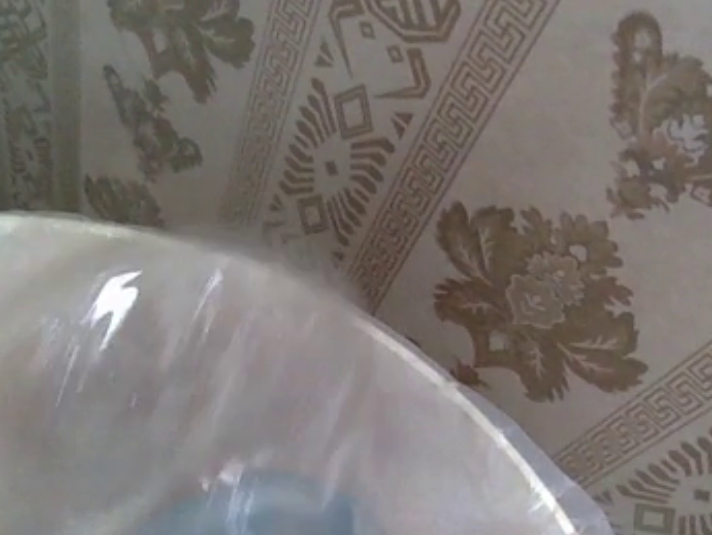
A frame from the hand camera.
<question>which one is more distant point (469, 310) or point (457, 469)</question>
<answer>point (469, 310)</answer>
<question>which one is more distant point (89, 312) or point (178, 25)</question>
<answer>point (178, 25)</answer>
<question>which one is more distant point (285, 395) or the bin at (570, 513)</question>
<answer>point (285, 395)</answer>
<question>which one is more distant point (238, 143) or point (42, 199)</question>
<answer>point (42, 199)</answer>
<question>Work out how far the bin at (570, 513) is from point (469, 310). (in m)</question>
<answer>0.074 m</answer>
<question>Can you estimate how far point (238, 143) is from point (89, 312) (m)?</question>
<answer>0.086 m</answer>
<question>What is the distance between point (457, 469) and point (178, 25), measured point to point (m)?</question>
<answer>0.154 m</answer>
